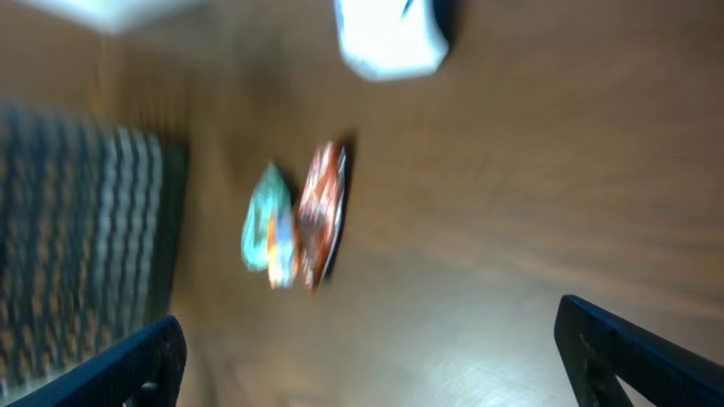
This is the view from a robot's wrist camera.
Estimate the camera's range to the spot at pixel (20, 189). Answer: 16.4 inches
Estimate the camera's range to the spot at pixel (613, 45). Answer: 10.7 inches
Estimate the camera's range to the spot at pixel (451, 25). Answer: 13.6 inches
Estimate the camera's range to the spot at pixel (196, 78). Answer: 23.3 inches
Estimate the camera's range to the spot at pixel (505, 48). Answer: 12.4 inches
